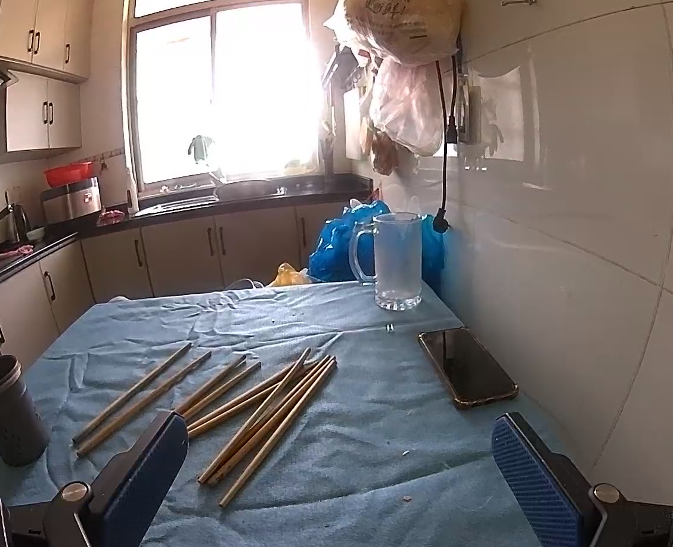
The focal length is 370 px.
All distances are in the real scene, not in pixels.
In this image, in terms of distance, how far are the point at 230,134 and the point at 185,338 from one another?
1.830 m

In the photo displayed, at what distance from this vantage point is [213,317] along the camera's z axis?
596mm

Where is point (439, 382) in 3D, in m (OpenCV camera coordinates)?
(0.120, 0.125, 0.402)

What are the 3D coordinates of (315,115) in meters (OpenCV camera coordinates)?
(-0.120, -0.914, 1.969)

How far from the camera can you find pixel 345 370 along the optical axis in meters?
0.437

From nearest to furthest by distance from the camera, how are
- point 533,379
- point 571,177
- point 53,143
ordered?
point 571,177, point 533,379, point 53,143

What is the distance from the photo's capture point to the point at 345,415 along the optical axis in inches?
13.98

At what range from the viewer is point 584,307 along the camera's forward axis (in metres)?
0.392

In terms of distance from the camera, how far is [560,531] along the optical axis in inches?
2.19

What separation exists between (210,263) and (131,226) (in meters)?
0.431

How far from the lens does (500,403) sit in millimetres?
351

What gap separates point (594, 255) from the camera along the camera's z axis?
14.53 inches

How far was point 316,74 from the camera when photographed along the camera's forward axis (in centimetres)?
189.9

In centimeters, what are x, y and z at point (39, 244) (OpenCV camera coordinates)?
(-137.3, -17.3, 127.8)

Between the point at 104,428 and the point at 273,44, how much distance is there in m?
2.225

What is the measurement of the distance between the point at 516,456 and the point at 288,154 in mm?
2192

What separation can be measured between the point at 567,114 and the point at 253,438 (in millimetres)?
535

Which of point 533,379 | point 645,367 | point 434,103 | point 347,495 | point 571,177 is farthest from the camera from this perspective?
point 434,103

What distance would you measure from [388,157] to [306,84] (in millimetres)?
1125

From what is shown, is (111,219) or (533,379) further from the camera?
(111,219)

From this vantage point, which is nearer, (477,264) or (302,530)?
(302,530)

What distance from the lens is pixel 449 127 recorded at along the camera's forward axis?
2.285ft

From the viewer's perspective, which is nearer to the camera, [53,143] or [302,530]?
[302,530]
